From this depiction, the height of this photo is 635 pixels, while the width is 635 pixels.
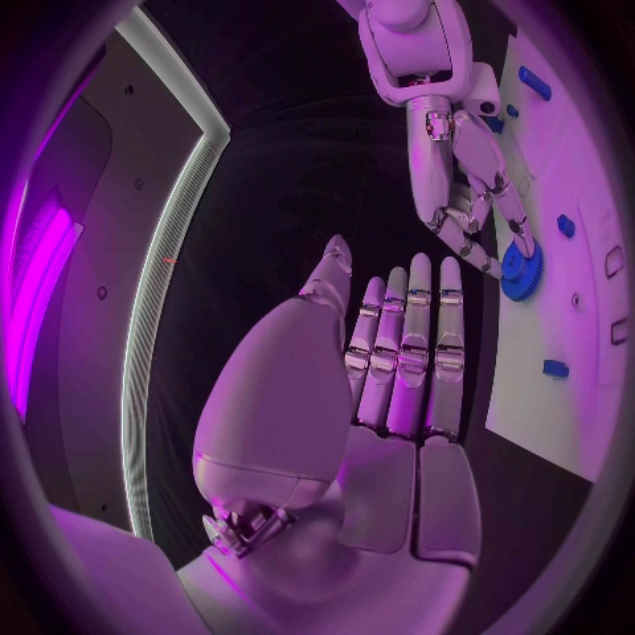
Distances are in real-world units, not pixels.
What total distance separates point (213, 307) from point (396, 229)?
82.4 centimetres

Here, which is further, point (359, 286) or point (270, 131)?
point (270, 131)

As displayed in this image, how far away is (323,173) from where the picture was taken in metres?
0.748

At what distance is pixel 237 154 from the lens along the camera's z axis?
1036mm

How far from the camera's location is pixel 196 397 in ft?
2.277

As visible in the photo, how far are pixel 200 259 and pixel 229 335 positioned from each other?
0.468m

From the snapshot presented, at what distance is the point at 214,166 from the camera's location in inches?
42.47

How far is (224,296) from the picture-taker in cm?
75.6

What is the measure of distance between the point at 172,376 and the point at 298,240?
2.870 feet

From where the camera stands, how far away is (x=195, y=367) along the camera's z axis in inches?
28.74

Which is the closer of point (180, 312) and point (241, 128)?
point (180, 312)

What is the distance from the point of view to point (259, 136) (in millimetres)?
1008

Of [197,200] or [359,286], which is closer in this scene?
[359,286]

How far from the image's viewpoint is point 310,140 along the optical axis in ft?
2.742

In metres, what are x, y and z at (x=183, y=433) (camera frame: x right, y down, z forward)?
(-0.683, 0.459, 0.678)

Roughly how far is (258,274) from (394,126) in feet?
3.102

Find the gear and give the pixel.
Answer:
(519, 270)

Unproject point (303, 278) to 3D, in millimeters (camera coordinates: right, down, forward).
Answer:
(-61, -118, 661)
